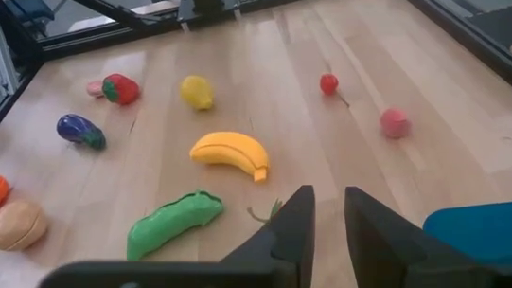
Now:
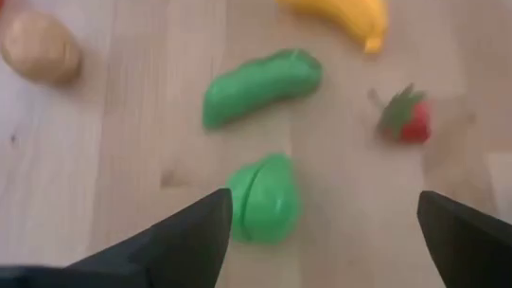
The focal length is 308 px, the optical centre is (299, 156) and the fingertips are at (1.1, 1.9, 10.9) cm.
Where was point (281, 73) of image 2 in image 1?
[187, 209]
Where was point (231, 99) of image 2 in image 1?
[145, 235]
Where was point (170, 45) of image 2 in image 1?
[117, 206]
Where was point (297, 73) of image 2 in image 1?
[201, 207]
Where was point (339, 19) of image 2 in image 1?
[234, 164]
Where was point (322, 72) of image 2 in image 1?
[222, 203]
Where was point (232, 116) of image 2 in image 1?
[150, 249]
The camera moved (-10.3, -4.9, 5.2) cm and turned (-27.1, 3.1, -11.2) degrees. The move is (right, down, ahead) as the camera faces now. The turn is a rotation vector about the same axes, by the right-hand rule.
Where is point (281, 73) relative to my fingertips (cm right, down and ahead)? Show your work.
Same point in image 1: (187, 209)
Lens distortion: small
Corrected for the turn = (187, 209) rotated by (27.1, -3.1, 11.2) degrees = (168, 33)
Shift in x = 168 − 281 = -113 px
Pixels from centre = 168 − 299 = -131 px
Depth = (focal length × move right − pixels from centre × move ahead) / shift = (308 × (-10.3) − (-131) × 5.2) / (-113) = (-3172.4 − (-681.2)) / (-113) = -2491.2 / (-113) = 22.0 cm
Right of the camera = (x − centre x) × depth / focal length = (281 − 299) × 22.0 / 308 = -1.3 cm
Down from the camera = (y − centre y) × depth / focal length = (73 − 156) × 22.0 / 308 = -5.9 cm
Offset = (right, down, depth) − fingertips = (-1.3, -5.9, 22.0) − (1.1, 1.9, 10.9) = (-2.4, -7.8, 11.1) cm
Is that point where the fingertips would close? no
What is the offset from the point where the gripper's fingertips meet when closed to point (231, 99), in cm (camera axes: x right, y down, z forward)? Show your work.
Same point in image 1: (145, 235)
Lens distortion: small
Corrected for the turn = (145, 235) rotated by (27.1, -3.1, 11.2) degrees = (122, 52)
Shift in x = 122 − 231 = -109 px
Pixels from centre = 122 − 299 = -177 px
Depth = (focal length × move right − pixels from centre × move ahead) / shift = (308 × (-10.3) − (-177) × 5.2) / (-109) = (-3172.4 − (-920.4)) / (-109) = -2252 / (-109) = 20.7 cm
Right of the camera = (x − centre x) × depth / focal length = (231 − 299) × 20.7 / 308 = -4.6 cm
Down from the camera = (y − centre y) × depth / focal length = (99 − 156) × 20.7 / 308 = -3.8 cm
Offset = (right, down, depth) − fingertips = (-4.6, -3.8, 20.7) − (1.1, 1.9, 10.9) = (-5.7, -5.7, 9.8) cm
Is that point where the fingertips would close? no
